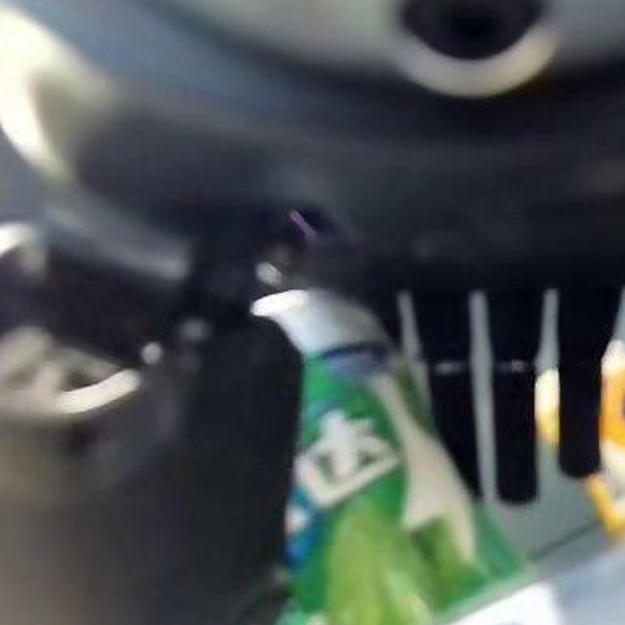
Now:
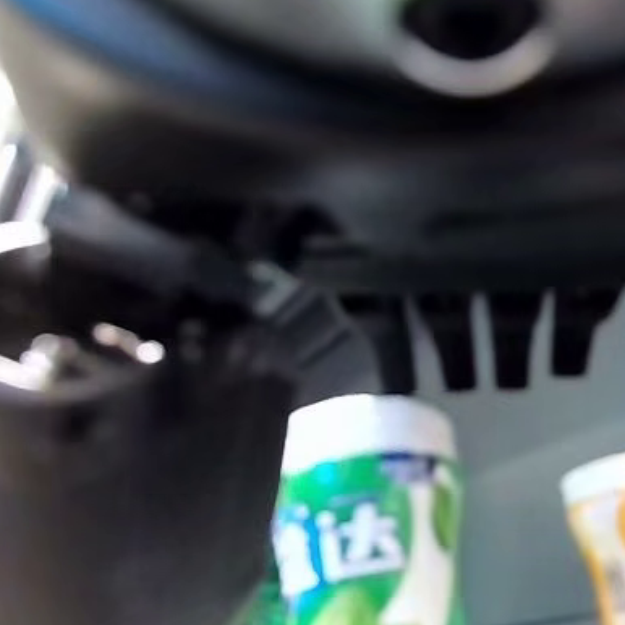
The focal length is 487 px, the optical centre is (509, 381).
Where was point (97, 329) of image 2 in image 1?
moved
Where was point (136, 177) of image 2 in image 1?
on the gripper
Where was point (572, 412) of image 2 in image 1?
hidden
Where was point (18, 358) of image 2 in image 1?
moved
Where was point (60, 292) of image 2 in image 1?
on the gripper
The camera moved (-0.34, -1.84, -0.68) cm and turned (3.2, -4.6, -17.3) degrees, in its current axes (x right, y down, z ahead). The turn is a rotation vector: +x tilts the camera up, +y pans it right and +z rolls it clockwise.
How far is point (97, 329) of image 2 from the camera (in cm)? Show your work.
In image 1: it moved, so can't triangulate
Estimated depth ≈ 5.0 cm
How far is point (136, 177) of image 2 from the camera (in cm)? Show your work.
In image 1: it moves with the camera, so can't triangulate
Estimated depth ≈ 4.9 cm
